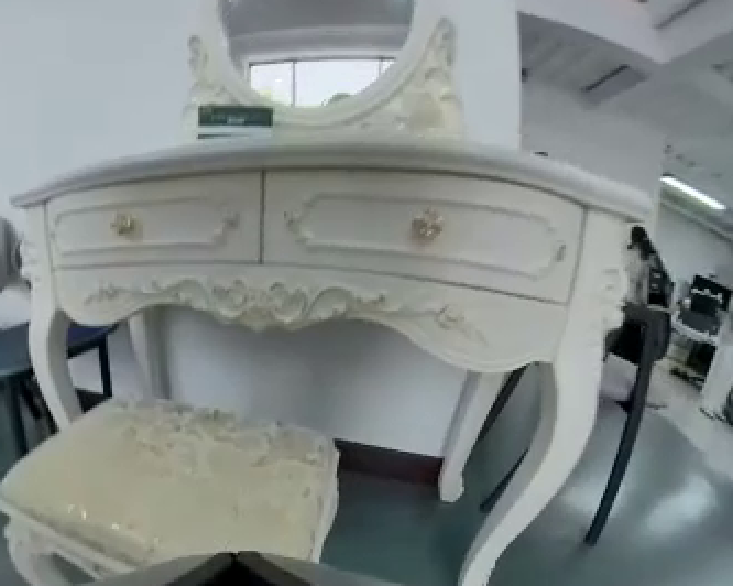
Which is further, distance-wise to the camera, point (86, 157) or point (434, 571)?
point (86, 157)

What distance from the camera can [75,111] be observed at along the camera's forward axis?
27.40 inches

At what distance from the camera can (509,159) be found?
0.370 m

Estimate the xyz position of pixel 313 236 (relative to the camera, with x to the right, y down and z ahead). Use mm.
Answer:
(-63, -71, 418)

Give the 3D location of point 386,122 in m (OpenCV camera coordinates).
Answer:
(0.056, -0.362, 0.727)

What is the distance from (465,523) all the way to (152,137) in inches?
49.96

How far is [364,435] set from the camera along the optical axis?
89.0 centimetres

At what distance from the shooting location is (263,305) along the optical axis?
42.5 centimetres

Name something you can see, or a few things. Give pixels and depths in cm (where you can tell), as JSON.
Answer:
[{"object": "table", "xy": [315, 236], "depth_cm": 41.8}, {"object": "stool", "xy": [172, 479]}]

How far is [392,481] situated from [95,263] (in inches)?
35.50

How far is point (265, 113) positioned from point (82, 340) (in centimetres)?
68.1

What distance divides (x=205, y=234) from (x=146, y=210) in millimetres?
97

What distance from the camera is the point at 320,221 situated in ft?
1.362

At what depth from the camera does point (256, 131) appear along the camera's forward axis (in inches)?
25.49

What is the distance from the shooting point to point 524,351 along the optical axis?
1.358 feet

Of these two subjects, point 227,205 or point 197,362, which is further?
point 197,362

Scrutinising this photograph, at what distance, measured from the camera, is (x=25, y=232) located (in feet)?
1.278
